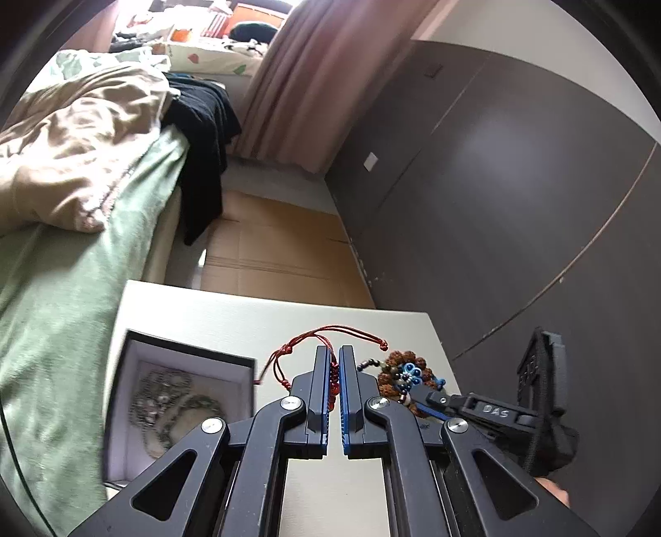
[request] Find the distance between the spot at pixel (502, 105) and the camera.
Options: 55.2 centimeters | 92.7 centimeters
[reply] 55.2 centimeters
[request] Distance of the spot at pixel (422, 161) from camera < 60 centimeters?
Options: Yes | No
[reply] No
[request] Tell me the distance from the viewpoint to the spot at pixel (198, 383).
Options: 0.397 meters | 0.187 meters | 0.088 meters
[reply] 0.187 meters
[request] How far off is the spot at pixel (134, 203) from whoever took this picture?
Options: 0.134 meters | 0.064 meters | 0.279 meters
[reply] 0.279 meters
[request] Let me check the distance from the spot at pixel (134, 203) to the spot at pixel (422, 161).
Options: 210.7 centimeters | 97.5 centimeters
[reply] 97.5 centimeters
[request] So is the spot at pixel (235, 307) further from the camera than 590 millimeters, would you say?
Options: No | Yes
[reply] No
